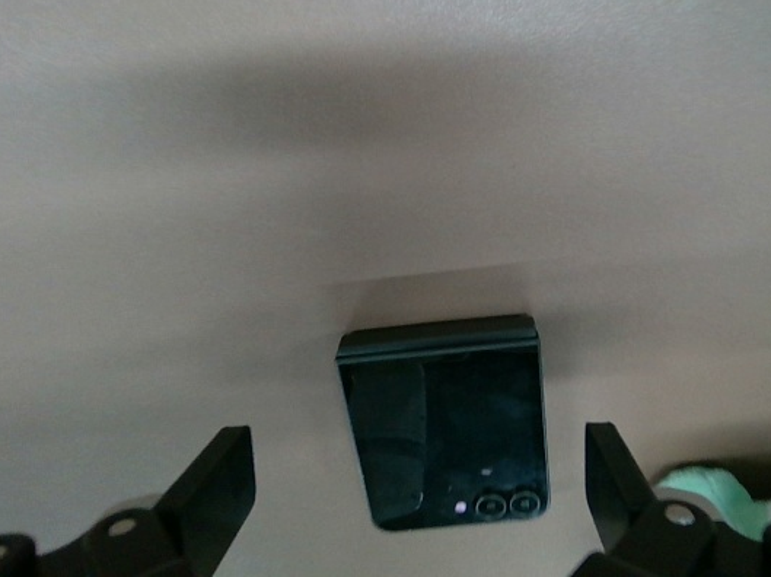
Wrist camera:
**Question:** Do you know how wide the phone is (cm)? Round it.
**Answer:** About 7 cm

